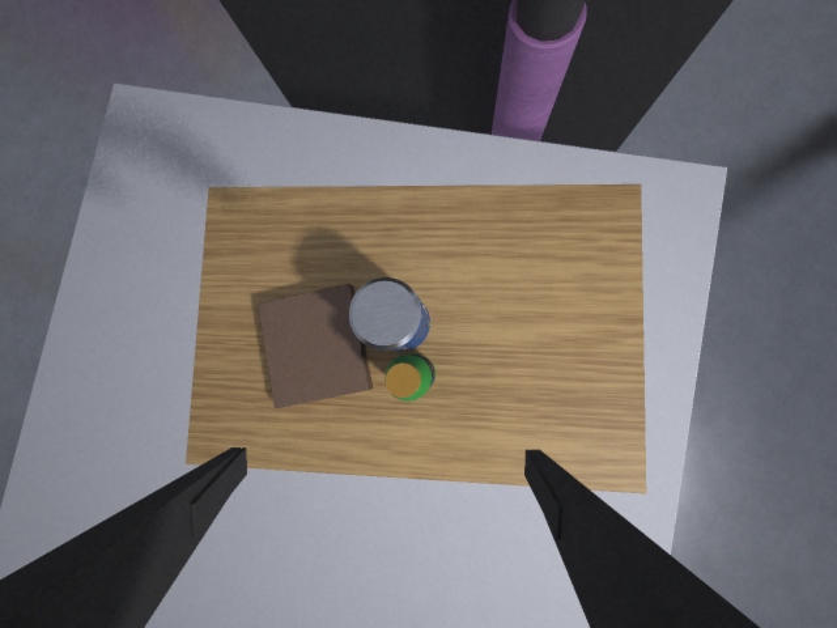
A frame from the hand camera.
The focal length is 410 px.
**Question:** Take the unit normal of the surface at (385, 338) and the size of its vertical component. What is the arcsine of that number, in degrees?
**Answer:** 89

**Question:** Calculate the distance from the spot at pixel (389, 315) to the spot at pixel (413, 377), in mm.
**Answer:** 58

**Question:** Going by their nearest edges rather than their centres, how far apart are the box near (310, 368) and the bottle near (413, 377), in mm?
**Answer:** 31

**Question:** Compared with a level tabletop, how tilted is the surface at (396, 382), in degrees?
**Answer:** 0

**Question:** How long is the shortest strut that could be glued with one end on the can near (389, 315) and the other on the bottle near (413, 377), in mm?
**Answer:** 6

